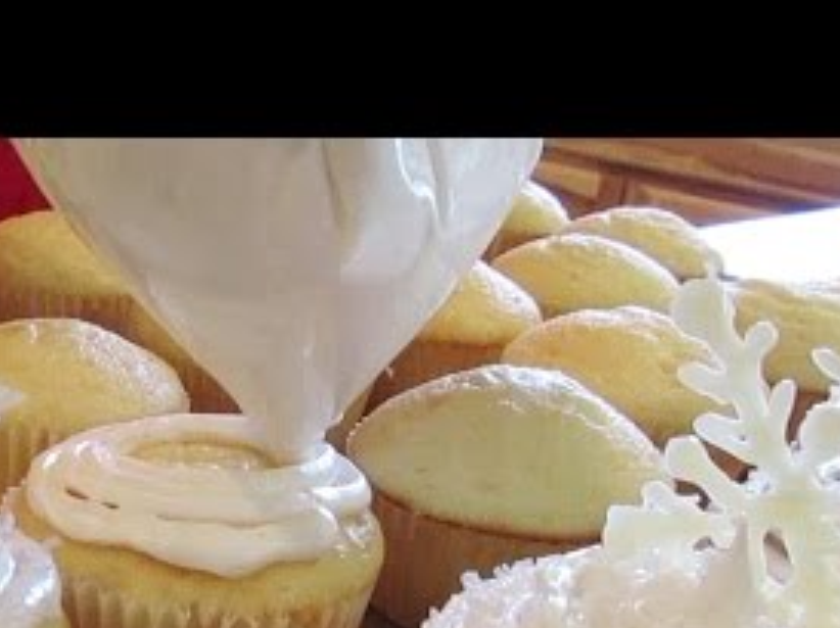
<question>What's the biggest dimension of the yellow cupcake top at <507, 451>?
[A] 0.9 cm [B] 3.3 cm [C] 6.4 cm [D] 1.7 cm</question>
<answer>C</answer>
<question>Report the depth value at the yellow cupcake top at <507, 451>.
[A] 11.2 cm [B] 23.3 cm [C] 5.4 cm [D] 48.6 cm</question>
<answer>D</answer>
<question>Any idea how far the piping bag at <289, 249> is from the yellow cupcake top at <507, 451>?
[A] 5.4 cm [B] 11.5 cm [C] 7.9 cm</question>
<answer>B</answer>
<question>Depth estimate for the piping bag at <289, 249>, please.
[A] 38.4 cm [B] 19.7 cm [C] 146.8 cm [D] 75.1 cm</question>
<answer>A</answer>
